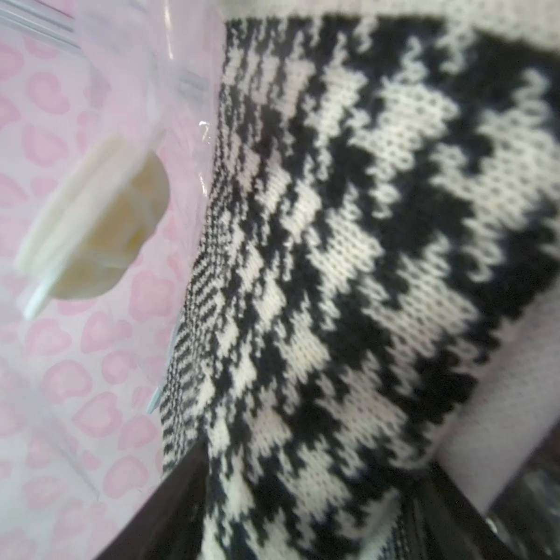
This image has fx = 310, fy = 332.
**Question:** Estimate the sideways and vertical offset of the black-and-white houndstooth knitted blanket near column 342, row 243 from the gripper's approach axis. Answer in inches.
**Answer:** Right 0.3 in, up 2.5 in.

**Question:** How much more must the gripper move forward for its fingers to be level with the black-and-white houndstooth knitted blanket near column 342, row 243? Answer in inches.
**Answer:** 0.2 in.

